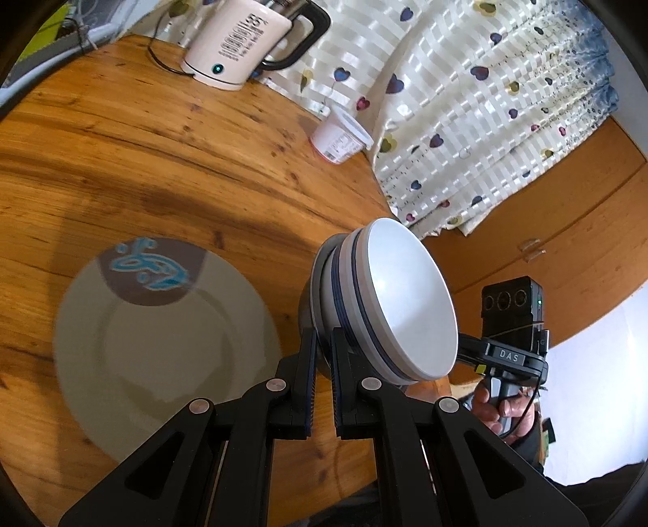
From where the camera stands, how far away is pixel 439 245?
42.97 inches

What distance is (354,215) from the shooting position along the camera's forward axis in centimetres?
43.5

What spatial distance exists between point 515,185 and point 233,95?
3.589 ft

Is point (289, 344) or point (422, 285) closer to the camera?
point (422, 285)

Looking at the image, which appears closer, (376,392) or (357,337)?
(376,392)

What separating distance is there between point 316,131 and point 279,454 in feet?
1.703

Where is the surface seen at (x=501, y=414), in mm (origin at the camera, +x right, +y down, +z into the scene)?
(191, 151, 182)

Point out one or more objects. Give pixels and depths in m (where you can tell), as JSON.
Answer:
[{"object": "heart-print curtain", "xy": [466, 101], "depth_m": 0.531}, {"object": "yogurt tub", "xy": [339, 135], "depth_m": 0.422}, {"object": "cream electric kettle", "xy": [239, 45]}, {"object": "round wooden table", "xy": [142, 162], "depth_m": 0.179}]

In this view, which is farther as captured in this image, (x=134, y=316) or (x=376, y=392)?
(x=134, y=316)

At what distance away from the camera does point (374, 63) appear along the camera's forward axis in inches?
19.38

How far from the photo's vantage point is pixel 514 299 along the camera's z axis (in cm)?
21.3

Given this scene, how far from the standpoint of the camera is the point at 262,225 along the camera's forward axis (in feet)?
0.859

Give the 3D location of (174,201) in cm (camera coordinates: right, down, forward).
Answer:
(-13.5, -6.5, 19.3)

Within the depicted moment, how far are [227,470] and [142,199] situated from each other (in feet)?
0.705

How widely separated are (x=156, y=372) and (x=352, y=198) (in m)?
0.430

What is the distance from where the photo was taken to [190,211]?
20.2 cm

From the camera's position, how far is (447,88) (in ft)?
1.684

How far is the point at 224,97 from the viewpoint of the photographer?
331 mm
